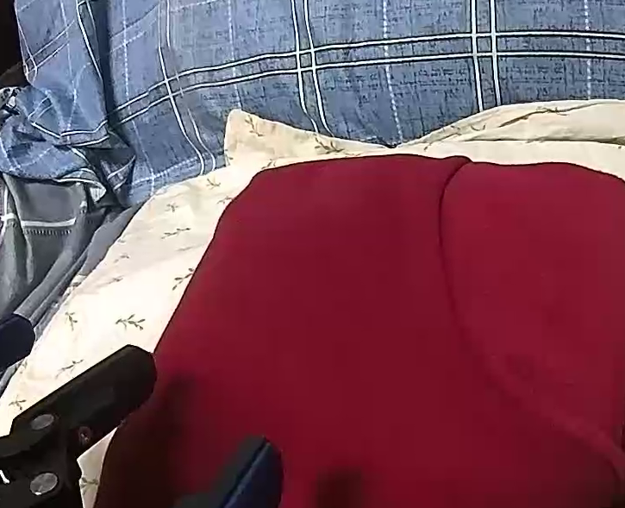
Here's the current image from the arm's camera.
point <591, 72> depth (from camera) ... 0.329 meters.
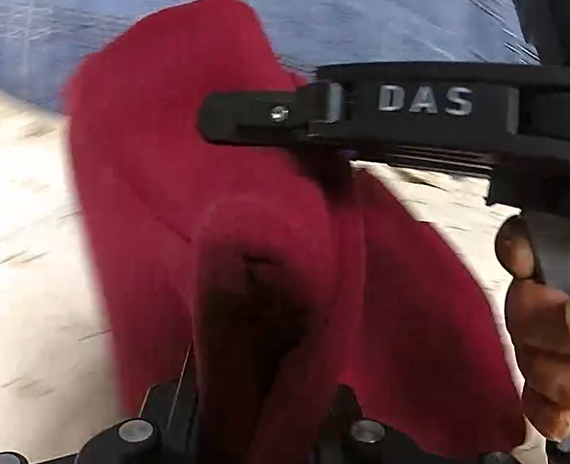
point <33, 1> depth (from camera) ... 0.245 meters.
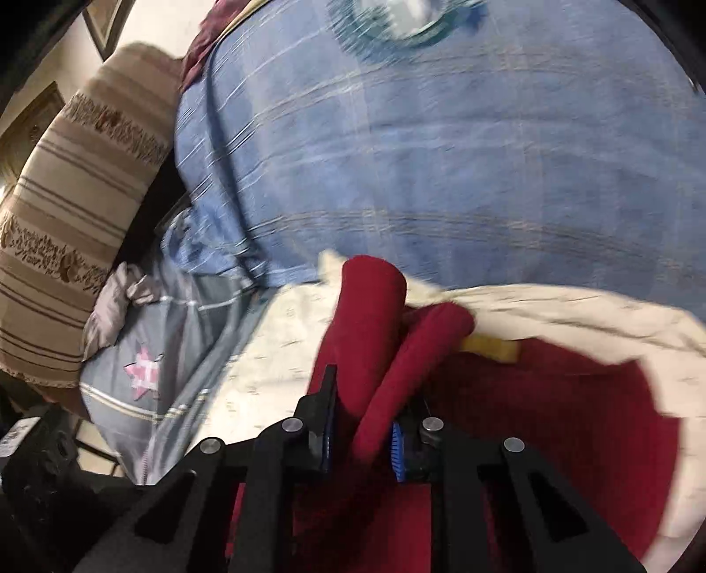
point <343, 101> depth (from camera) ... 0.219 meters.
